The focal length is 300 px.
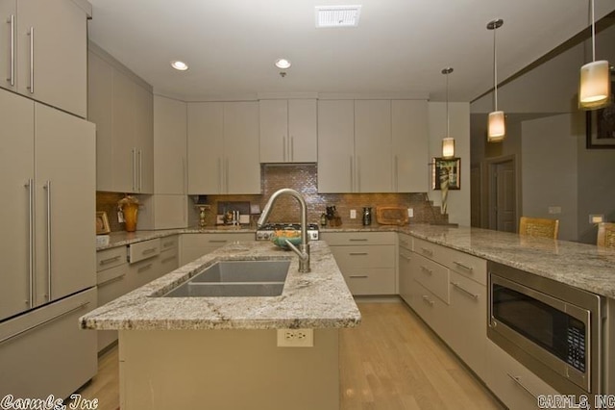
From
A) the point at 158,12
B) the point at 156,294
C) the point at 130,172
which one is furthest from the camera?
the point at 130,172

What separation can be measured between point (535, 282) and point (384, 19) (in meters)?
1.99

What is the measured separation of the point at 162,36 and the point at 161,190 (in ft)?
5.72

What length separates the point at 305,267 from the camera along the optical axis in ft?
4.26

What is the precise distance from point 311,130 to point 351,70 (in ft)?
2.96

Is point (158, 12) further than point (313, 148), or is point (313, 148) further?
point (313, 148)

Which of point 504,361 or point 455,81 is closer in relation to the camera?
point 504,361

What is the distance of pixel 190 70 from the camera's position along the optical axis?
119 inches

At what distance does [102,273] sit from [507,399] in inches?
108

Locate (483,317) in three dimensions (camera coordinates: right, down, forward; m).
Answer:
(1.07, 0.68, 1.80)

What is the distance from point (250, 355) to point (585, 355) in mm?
1272

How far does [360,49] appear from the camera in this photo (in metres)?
2.63

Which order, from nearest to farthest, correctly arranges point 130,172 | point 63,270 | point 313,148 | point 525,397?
point 525,397 → point 63,270 → point 130,172 → point 313,148

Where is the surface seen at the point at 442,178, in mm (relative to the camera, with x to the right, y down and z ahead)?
(1811, -354, 3961)

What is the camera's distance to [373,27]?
230cm

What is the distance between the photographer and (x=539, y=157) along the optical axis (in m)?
5.02

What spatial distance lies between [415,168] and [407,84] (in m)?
1.03

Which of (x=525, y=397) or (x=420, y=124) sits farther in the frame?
(x=420, y=124)

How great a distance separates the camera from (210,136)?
378 centimetres

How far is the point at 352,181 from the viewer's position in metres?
3.77

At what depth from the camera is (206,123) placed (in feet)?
12.4

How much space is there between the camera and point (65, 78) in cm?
178

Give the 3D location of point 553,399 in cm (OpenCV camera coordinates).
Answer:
(107, 84, 128)
